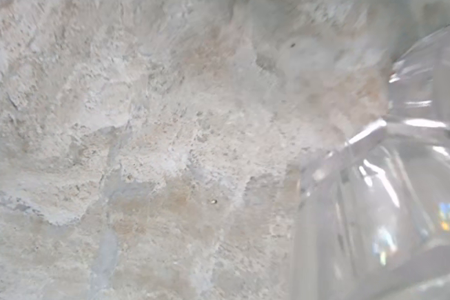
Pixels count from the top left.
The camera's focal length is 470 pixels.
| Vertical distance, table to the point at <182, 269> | 0.0 cm |
